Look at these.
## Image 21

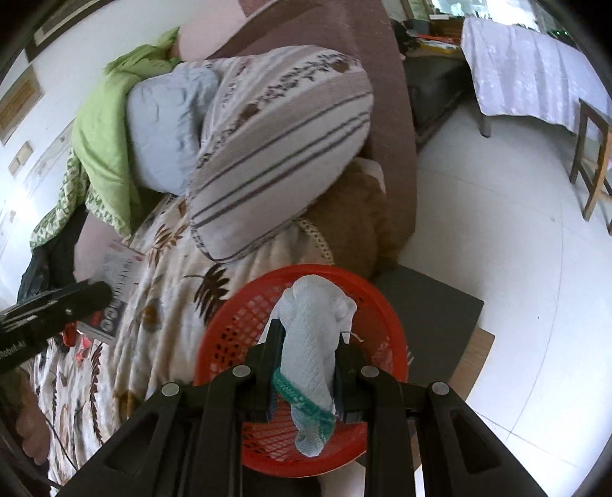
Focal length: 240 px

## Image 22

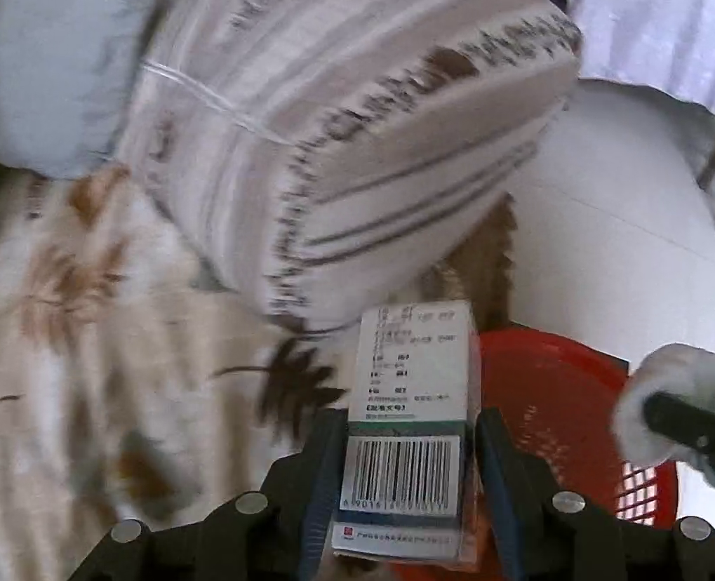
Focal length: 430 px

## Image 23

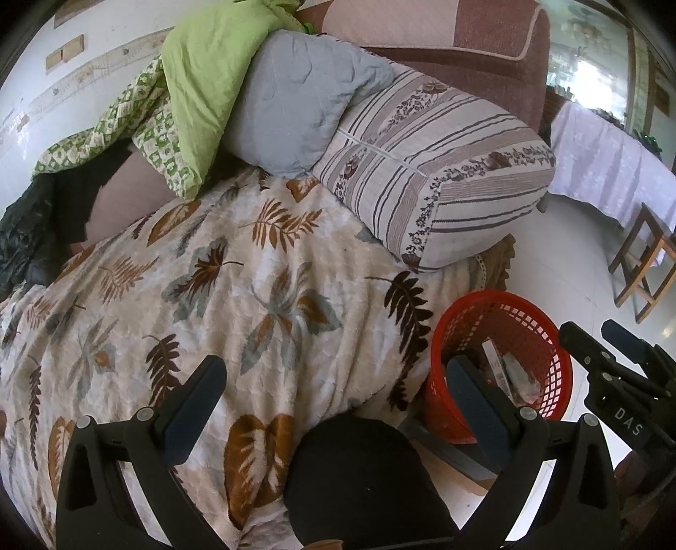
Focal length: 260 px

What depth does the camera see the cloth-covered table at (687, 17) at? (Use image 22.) 890 mm
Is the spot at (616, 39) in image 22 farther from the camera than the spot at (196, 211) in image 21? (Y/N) Y
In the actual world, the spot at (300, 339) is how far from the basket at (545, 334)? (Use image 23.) 330 mm
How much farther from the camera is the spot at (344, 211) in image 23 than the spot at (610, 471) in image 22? 203 mm
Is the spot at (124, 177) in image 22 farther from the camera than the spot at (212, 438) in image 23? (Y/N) Y
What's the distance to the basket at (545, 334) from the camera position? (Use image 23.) 269 mm
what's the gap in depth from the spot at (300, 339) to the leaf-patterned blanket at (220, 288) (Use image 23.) 66 mm
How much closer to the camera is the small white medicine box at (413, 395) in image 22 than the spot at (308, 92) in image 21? 76 mm
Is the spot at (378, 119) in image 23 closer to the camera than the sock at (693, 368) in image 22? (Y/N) N
